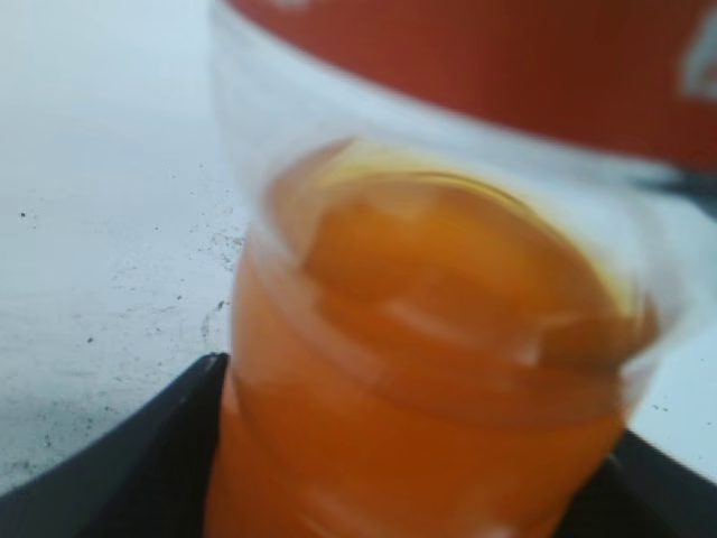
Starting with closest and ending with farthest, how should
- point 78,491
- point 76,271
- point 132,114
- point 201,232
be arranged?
point 78,491
point 76,271
point 201,232
point 132,114

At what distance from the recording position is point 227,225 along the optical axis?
21.9 centimetres

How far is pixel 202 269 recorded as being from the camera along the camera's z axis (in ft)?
0.647

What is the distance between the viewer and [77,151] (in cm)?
24.2

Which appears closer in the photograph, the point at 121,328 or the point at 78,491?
the point at 78,491

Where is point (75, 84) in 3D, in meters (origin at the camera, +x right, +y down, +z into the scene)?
(-0.147, -0.086, 0.290)

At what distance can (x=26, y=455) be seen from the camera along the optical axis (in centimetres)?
13.5

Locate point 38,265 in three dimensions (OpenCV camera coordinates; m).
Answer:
(-0.107, 0.005, 0.185)

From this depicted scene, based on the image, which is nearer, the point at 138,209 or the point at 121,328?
the point at 121,328

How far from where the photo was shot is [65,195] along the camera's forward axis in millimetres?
217

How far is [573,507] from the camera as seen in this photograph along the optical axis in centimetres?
9.1

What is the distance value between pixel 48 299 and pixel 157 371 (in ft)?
0.151

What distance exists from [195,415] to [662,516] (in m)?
0.072

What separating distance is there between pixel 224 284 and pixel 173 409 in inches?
4.05

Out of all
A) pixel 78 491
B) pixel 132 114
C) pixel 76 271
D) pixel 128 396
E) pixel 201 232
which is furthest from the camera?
pixel 132 114

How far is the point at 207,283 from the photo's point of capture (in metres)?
0.192

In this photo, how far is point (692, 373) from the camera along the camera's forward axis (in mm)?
193

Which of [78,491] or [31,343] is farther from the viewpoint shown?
[31,343]

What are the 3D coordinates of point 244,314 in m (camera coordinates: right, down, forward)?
(-0.038, 0.021, 0.182)

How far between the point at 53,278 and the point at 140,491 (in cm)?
12.8

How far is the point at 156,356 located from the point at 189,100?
7.00 inches

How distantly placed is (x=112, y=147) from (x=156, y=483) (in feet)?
0.663

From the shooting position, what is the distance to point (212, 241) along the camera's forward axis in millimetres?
210
